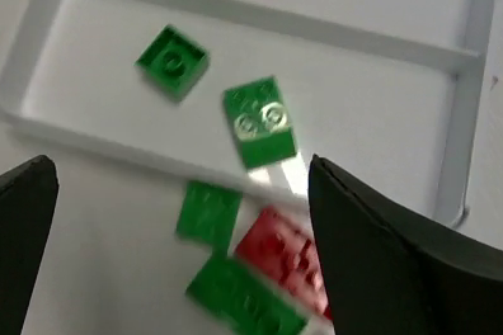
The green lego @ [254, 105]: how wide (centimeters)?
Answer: Around 3.1 cm across.
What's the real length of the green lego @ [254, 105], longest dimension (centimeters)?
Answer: I'd put the green lego @ [254, 105] at 4.5 cm.
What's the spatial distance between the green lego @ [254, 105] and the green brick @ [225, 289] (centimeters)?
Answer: roughly 9.7 cm
